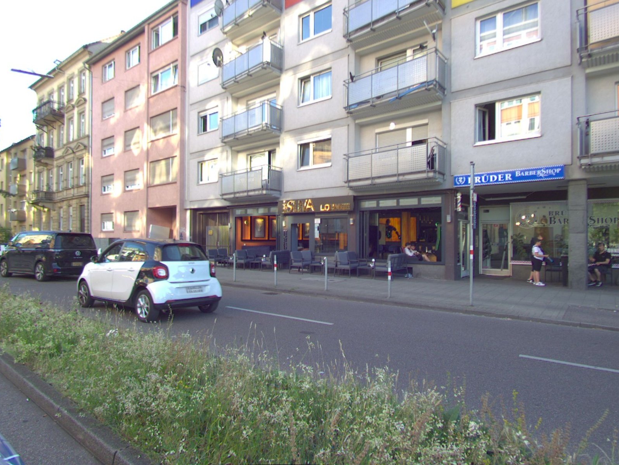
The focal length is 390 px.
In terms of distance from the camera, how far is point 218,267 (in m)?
7.03

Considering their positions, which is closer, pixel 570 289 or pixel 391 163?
pixel 570 289

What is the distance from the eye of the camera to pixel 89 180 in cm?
3080

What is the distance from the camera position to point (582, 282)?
11.4m

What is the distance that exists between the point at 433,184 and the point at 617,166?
4861mm

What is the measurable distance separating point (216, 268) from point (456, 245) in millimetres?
9420

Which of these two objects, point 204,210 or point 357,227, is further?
point 204,210

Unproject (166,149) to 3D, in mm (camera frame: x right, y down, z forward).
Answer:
(-8864, -5002, 23489)

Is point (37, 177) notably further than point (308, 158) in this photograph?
Yes

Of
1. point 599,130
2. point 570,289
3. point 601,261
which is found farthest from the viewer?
point 601,261

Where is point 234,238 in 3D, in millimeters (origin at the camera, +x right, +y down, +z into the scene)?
(-4033, 319, 20363)

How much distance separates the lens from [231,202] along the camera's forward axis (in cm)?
2001

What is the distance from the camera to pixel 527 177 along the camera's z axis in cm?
1194

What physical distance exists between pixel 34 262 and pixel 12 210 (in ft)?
125

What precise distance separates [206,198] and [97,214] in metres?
14.1

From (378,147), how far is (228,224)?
12253mm

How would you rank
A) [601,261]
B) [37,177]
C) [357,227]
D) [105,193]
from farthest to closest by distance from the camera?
[37,177] → [105,193] → [357,227] → [601,261]

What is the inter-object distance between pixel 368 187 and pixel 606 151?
6986 millimetres

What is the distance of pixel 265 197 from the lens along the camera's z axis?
18.0m

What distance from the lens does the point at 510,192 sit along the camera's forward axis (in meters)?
14.8

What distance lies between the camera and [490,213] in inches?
622

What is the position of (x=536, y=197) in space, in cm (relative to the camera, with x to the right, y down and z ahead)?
(809, -123, 1432)

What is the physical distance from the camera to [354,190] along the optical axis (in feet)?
51.0
